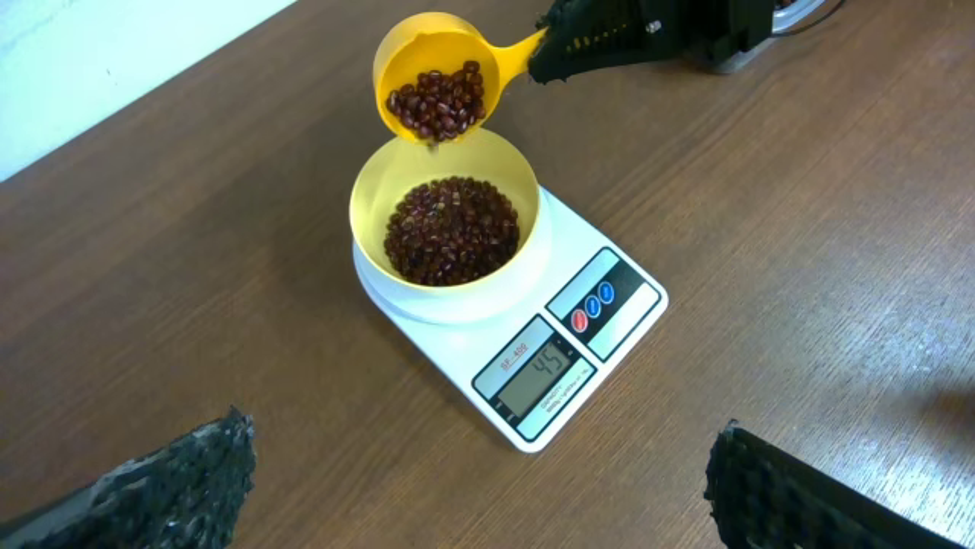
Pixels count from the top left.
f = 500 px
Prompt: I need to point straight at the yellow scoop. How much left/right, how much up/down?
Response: left by 2.4 cm; up by 6.9 cm

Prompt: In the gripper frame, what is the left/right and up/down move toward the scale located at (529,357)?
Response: right by 2.8 cm; down by 12.4 cm

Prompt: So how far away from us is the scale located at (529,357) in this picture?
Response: 33.3 cm

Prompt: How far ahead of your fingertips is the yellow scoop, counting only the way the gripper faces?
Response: 18.3 cm

